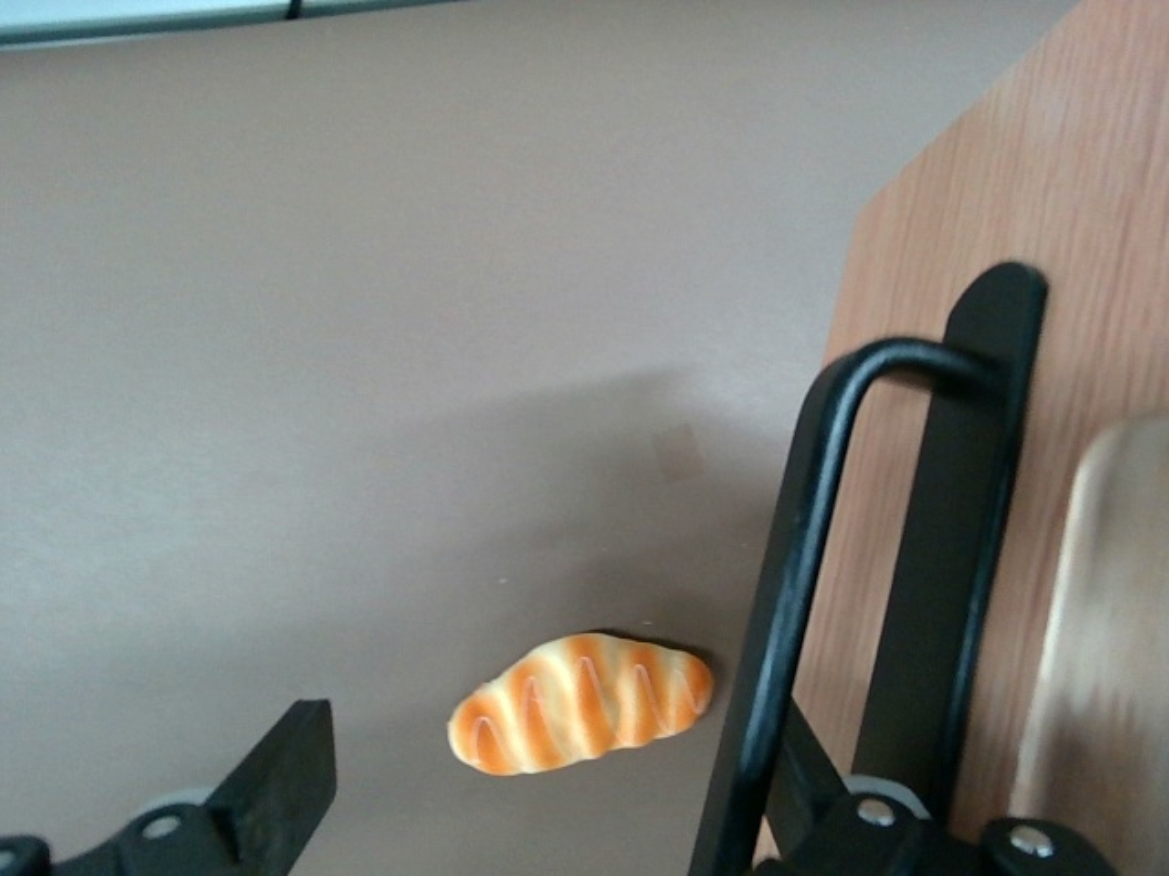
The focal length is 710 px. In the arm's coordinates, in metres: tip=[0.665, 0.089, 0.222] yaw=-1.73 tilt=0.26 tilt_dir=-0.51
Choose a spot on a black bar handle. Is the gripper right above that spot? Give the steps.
Black bar handle: pixel (804, 566)
Spot straight below the gripper: (529, 578)
Offset right in the picture ≈ 0.044 m
Offset up in the picture ≈ 0.027 m
Picture right, in the arm's axes = (cos(yaw), sin(yaw)) = (cos(-1.73), sin(-1.73)) = (-0.159, -0.987)
Picture up, in the arm's axes = (-sin(yaw), cos(yaw)) = (0.987, -0.159)
Move = offset right × picture right + offset up × picture up = 0.044 × (-0.159, -0.987) + 0.027 × (0.987, -0.159) = (0.020, -0.048) m
Target = tip + move = (0.665, 0.089) + (0.020, -0.048) = (0.685, 0.041) m
Distance to move = √(0.020² + (-0.048)²) = 0.052 m
Lined up (within 0.02 m)? 0.052 ≥ 0.02, so no
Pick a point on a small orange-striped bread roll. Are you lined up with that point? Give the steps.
Small orange-striped bread roll: pixel (581, 701)
Spot straight below the gripper: (529, 578)
Offset right in the picture ≈ 0.024 m
Offset up in the picture ≈ -0.057 m
Picture right, in the arm's axes = (cos(yaw), sin(yaw)) = (cos(-1.73), sin(-1.73)) = (-0.159, -0.987)
Picture up, in the arm's axes = (-sin(yaw), cos(yaw)) = (0.987, -0.159)
Move = offset right × picture right + offset up × picture up = 0.024 × (-0.159, -0.987) + (-0.057) × (0.987, -0.159) = (-0.060, -0.015) m
Target = tip + move = (0.665, 0.089) + (-0.060, -0.015) = (0.605, 0.074) m
Distance to move = √((-0.060)² + (-0.015)²) = 0.062 m
Lined up (within 0.02 m)? 0.062 ≥ 0.02, so no
